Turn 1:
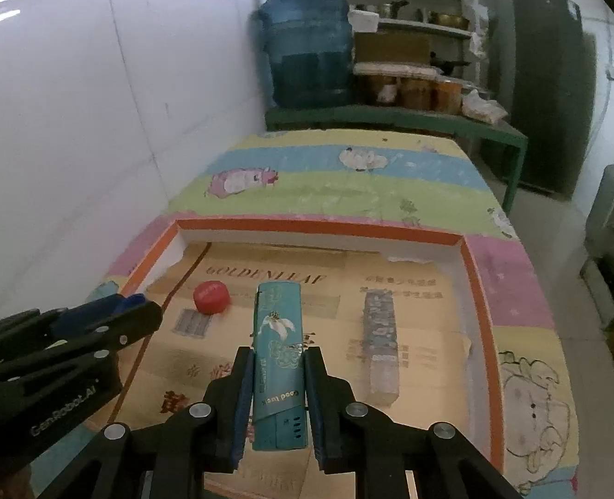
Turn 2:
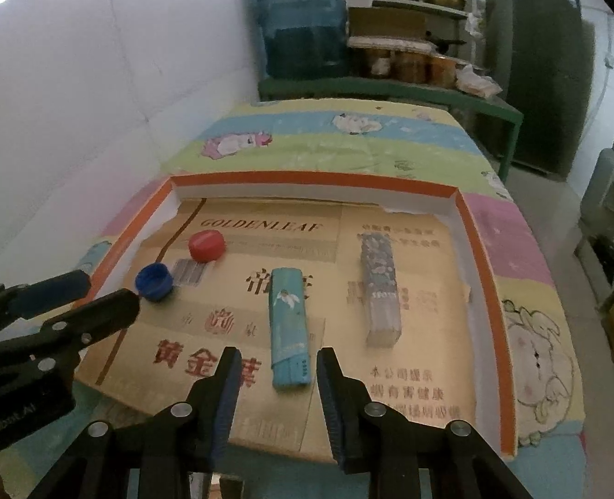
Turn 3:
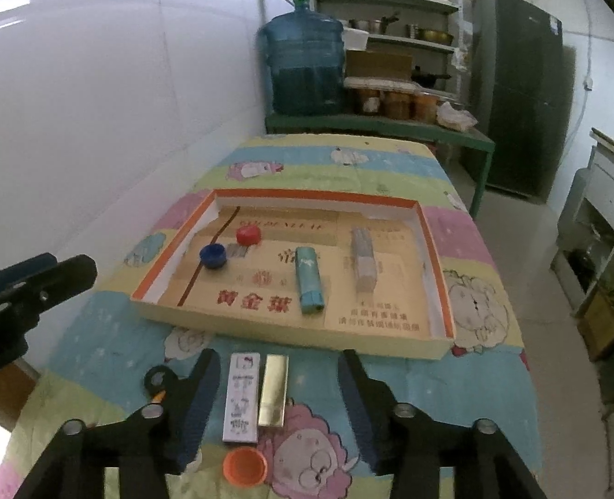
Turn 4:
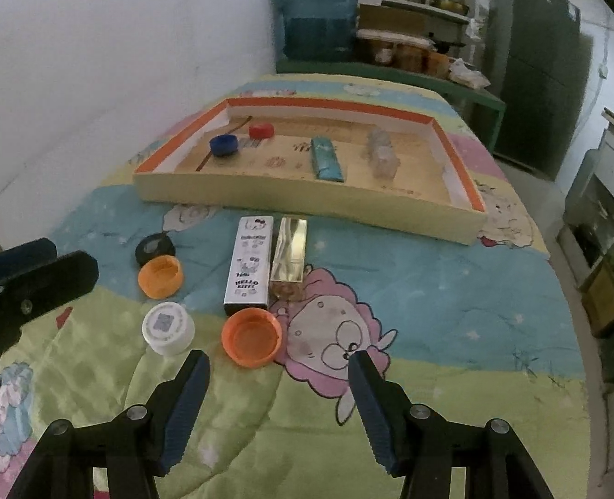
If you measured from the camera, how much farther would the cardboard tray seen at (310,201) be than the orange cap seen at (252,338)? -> 6.9 cm
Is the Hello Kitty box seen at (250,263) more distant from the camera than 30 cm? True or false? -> False
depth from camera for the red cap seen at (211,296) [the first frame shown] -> 21.9 cm
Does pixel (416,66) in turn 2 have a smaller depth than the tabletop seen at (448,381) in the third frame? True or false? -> False
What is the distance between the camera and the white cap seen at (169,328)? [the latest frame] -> 13.7 cm
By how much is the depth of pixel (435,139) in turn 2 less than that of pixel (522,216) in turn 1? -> 83.2 cm
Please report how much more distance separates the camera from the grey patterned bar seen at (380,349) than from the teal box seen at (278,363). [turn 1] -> 5.6 cm
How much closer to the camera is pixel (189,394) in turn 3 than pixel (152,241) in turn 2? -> 17.0 cm
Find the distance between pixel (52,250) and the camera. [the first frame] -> 21.7 cm
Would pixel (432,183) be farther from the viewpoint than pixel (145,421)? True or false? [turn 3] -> True
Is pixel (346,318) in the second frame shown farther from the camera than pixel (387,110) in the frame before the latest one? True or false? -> False
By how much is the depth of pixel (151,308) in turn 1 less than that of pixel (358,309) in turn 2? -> 4.0 cm
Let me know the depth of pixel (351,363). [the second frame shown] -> 16.0 cm
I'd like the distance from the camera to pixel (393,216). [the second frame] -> 25.6 cm
